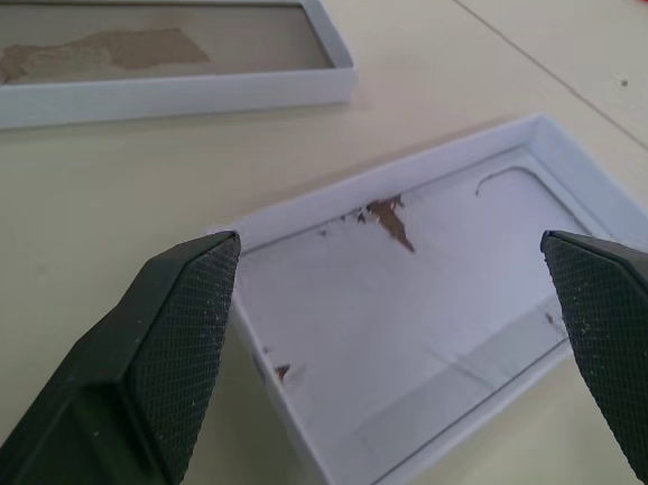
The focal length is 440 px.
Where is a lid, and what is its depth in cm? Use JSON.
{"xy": [449, 338], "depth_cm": 17.9}
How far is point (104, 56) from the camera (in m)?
0.225
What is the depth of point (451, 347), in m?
0.177
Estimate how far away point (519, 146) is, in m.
0.269
